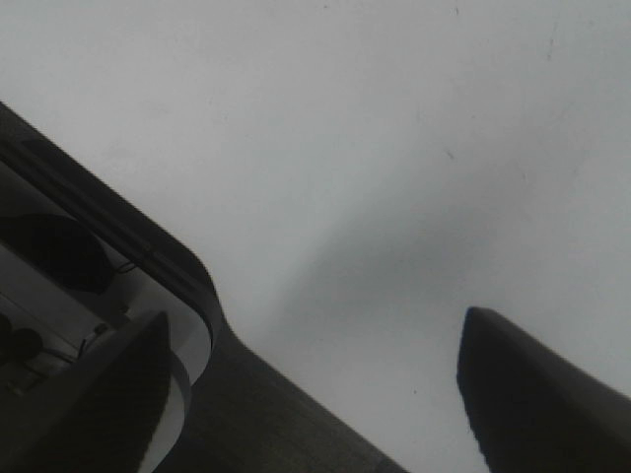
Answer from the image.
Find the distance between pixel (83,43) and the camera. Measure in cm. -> The camera sees pixel (83,43) at a depth of 27.1 centimetres.
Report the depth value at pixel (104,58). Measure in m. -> Pixel (104,58) sits 0.272 metres from the camera.
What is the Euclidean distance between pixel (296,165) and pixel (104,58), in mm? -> Going straight from pixel (296,165) to pixel (104,58) covers 120 millimetres.
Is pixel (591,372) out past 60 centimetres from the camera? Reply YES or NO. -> NO
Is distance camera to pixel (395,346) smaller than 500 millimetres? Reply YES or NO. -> YES
